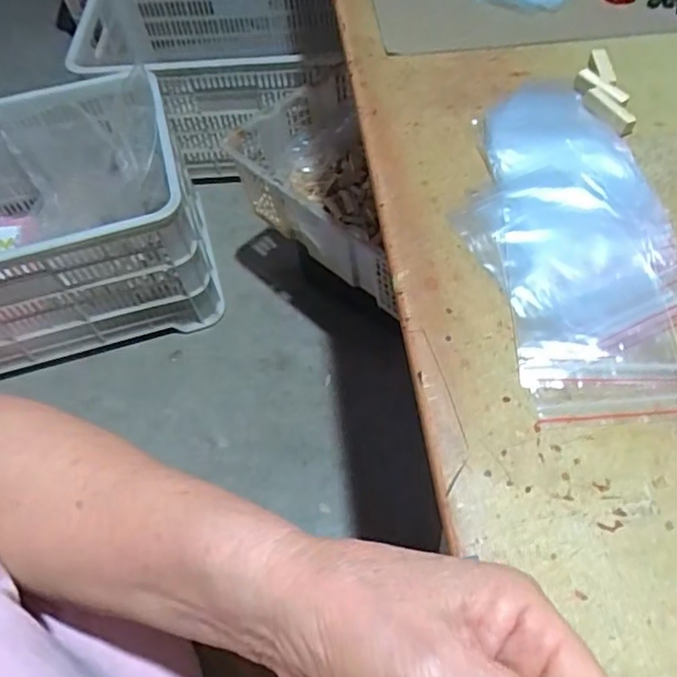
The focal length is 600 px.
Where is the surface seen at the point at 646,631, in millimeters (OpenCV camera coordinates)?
(124, 118, 240)

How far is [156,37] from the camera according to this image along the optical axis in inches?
65.99

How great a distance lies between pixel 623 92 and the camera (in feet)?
1.367

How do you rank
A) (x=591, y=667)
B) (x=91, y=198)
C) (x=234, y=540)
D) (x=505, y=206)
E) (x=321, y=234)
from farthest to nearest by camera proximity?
(x=91, y=198) > (x=321, y=234) > (x=505, y=206) > (x=234, y=540) > (x=591, y=667)

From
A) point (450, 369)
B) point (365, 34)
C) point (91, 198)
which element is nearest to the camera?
point (450, 369)

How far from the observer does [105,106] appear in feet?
4.091

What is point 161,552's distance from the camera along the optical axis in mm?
233

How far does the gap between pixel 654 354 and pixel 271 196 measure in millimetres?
864

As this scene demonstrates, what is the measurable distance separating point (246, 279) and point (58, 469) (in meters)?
1.077

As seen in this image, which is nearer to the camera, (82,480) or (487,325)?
(82,480)

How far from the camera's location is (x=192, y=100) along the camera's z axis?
1.353m

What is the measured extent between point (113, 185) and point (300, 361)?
48.1 cm

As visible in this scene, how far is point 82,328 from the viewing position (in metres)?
1.183

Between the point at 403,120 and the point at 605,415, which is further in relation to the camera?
the point at 403,120

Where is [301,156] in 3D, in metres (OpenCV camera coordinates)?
(-0.071, -0.355, 1.165)

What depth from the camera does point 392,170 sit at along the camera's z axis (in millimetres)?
398

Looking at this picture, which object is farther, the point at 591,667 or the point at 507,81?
the point at 507,81

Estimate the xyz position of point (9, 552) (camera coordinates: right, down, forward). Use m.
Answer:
(-0.146, 0.095, 0.279)

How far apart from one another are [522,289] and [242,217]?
1.232m

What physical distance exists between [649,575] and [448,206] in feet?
0.752

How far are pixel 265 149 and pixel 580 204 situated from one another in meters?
0.910

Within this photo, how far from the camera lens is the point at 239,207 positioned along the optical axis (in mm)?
1492

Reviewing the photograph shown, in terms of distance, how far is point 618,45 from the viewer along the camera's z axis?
0.459 meters
